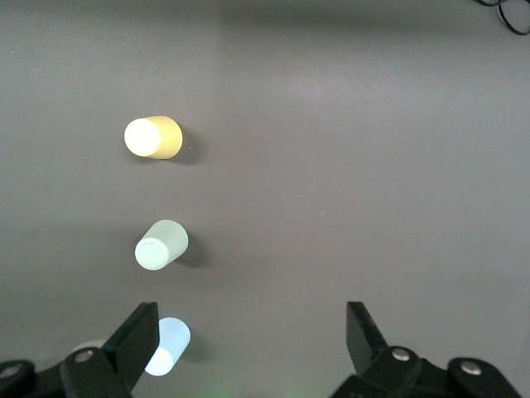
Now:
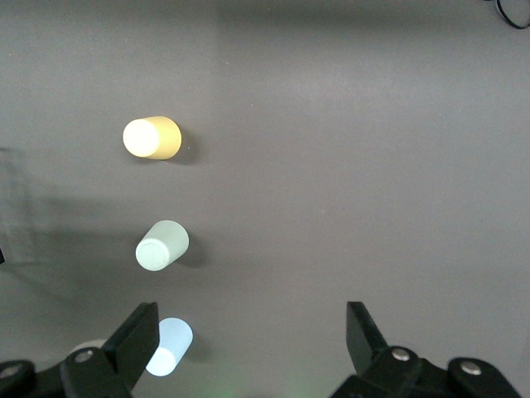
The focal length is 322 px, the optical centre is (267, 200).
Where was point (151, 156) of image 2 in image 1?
[152, 155]
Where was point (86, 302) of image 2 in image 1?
[84, 301]
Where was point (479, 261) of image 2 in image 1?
[478, 265]
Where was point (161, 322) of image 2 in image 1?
[160, 322]
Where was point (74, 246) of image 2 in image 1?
[74, 245]
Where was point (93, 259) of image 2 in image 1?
[92, 258]
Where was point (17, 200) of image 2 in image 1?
[17, 197]
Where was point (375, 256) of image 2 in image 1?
[374, 258]
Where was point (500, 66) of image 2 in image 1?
[501, 71]
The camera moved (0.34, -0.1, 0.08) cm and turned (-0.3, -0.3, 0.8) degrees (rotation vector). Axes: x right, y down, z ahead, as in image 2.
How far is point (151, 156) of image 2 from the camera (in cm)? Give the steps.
In image 1: (152, 155)
Lens distortion: small
Corrected for the turn = (152, 155) rotated by (0.3, 0.3, -0.8) degrees = (153, 155)
Shift in x = 153 - 151 = 2 px, too small to triangulate
Depth ≈ 50.9 cm
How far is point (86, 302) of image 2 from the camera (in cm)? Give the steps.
In image 1: (84, 301)
Lens distortion: small
Corrected for the turn = (84, 301) rotated by (0.3, 0.3, -0.8) degrees = (88, 301)
Shift in x = 88 - 86 = 2 px, too small to triangulate
Depth ≈ 63.5 cm
